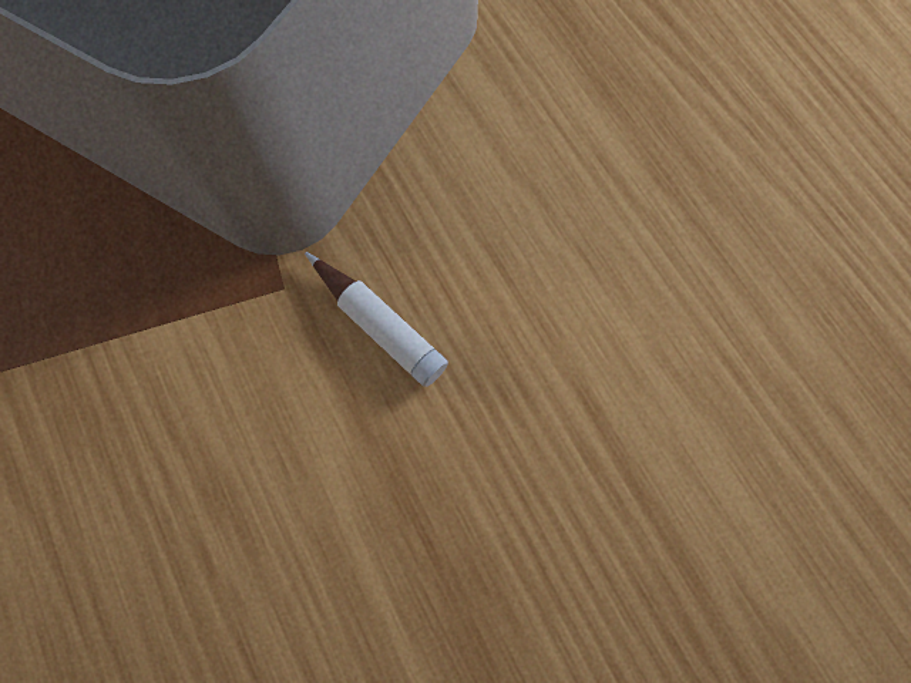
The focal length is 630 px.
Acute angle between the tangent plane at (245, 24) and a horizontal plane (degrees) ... 0
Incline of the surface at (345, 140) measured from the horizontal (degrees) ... 90
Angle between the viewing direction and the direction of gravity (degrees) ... 18
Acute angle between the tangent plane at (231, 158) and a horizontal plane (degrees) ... 90
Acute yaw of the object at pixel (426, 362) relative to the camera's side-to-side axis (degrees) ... 44
